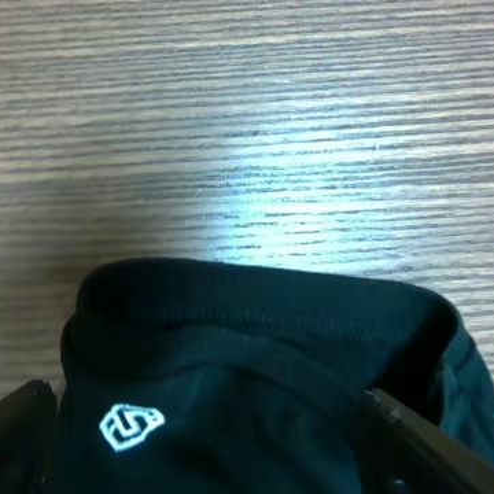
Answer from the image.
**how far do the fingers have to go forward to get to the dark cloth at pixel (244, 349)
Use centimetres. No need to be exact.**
4 centimetres.

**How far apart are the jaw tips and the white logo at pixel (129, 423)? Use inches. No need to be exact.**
2 inches.

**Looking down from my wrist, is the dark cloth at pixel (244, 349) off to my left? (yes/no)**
No.

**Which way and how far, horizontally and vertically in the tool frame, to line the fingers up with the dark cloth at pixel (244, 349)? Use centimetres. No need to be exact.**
1 centimetre to the right, 2 centimetres down.

